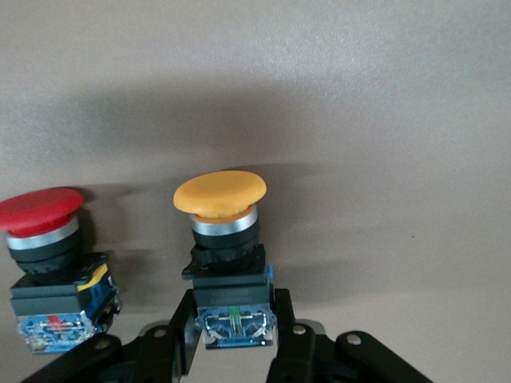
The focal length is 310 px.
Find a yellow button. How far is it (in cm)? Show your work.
Location: (219, 195)
Opposite edges: (174, 202), (265, 187)
Apparent size = √((265 − 174)² + (202 − 187)²) = 92 px
Physical size ≈ 4.0 cm
Depth = focal length × physical size / apparent size = 310 × 4.0 / 92 = 13.5 cm
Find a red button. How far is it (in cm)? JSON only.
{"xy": [34, 213], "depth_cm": 13.3}
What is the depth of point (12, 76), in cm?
14.1
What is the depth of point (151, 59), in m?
0.138
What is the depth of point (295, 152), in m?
0.151
